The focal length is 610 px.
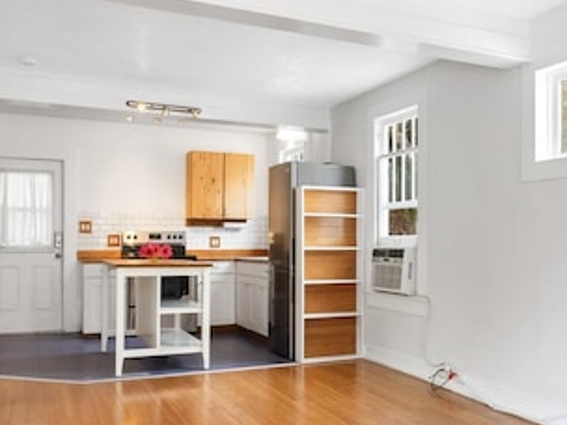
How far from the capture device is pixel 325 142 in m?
6.90

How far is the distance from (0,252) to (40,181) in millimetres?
913

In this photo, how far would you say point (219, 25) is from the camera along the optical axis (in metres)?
4.28

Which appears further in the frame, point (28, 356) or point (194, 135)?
point (194, 135)

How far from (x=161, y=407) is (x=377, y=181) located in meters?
2.97

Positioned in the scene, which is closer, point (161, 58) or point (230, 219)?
point (161, 58)

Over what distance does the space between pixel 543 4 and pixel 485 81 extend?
2.44 ft

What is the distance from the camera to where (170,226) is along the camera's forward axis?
7773 mm

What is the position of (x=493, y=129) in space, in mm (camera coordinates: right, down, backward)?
(1512, -592, -4304)

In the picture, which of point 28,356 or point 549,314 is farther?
point 28,356

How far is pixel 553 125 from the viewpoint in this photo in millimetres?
3889

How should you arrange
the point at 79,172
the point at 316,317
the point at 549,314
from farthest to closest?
the point at 79,172
the point at 316,317
the point at 549,314

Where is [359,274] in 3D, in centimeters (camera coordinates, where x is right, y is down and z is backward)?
(76, 62, -597)

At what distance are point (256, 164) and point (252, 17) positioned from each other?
4.83 m

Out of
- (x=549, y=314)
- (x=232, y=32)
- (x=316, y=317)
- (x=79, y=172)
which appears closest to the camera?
(x=549, y=314)

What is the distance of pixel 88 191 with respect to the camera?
746 centimetres

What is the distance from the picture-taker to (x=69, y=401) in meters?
4.36

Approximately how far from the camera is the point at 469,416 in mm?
3871

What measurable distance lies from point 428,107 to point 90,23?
8.72 ft

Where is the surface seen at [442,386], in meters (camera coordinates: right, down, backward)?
(1.25, 1.36, -4.63)

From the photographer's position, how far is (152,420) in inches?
153

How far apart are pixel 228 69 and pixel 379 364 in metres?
2.98

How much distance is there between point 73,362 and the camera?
18.5 ft
